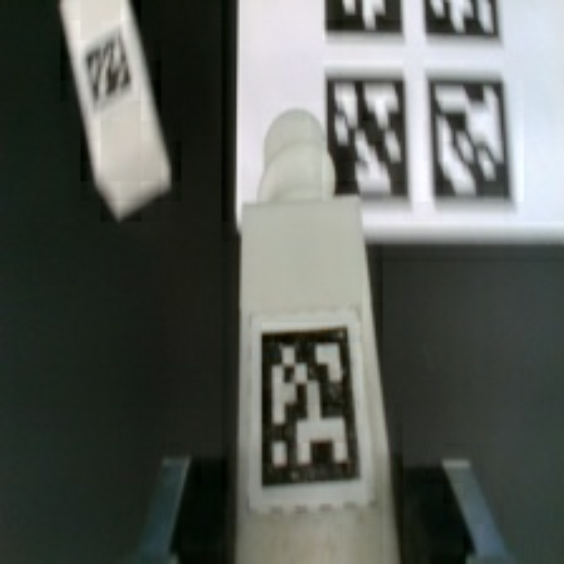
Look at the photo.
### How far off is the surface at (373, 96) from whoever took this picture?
234 millimeters

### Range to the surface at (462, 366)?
217 millimeters

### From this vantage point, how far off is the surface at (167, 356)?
211 millimeters

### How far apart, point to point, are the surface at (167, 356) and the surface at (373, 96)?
144 millimeters

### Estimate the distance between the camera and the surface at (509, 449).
212 millimeters

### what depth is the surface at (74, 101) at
227 millimeters

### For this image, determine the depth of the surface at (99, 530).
198 millimeters

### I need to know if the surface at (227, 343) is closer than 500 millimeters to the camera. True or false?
true

